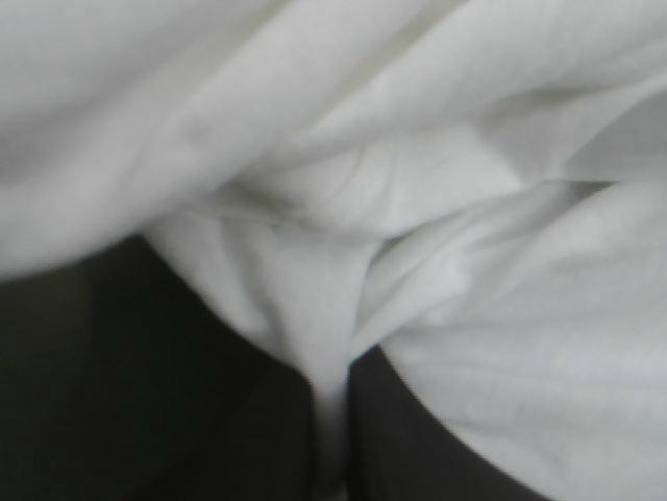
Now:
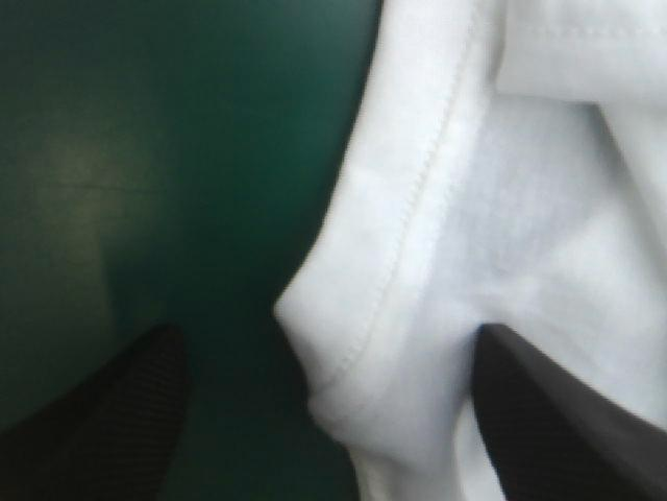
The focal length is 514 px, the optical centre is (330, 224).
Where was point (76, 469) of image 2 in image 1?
on the gripper
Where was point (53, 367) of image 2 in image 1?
out of view
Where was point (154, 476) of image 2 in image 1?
on the gripper
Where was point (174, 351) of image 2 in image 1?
on the gripper
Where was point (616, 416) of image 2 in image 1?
on the gripper
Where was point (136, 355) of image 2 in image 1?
on the gripper
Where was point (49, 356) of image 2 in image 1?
out of view
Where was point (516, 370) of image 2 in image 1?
on the gripper
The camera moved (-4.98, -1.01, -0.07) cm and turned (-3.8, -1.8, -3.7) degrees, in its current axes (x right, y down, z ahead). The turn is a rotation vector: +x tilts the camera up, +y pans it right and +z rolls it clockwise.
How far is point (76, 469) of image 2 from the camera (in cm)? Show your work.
In image 1: it moves with the camera, so can't triangulate
Estimated depth: about 7.1 cm
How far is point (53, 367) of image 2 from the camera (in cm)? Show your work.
In image 1: out of view, so can't triangulate
Estimated depth: about 12.0 cm
